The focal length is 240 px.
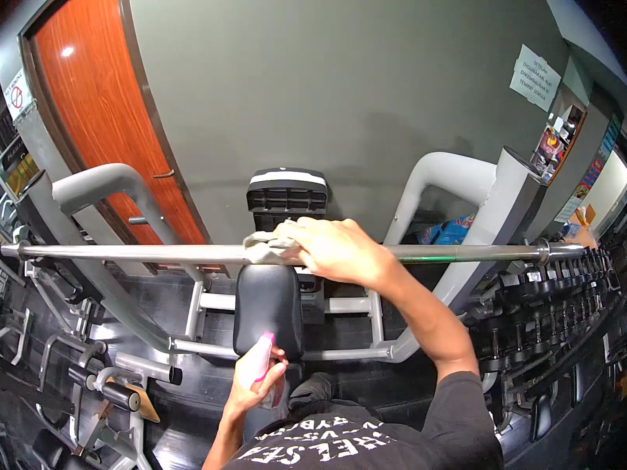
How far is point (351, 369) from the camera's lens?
118.2cm

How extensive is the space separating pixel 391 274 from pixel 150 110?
94.2 centimetres

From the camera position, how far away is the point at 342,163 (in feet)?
2.957

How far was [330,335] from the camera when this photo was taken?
56.77 inches

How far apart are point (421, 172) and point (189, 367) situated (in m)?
1.653

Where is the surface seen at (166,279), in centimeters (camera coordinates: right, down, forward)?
(-112.7, 33.6, 158.6)

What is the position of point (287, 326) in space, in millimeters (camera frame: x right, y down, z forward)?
(-86, 310, 769)

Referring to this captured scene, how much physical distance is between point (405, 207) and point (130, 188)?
3.605ft

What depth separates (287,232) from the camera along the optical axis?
308 millimetres

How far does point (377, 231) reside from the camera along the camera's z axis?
1160mm

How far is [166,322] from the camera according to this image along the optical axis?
4.427 feet

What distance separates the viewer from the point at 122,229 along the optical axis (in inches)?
47.16

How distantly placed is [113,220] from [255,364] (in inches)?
56.95

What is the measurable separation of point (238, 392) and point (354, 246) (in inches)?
10.81

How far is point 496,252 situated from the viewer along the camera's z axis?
0.402m

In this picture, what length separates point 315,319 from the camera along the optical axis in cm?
118.2

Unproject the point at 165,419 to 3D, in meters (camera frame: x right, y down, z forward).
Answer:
(-0.940, 1.202, 0.989)
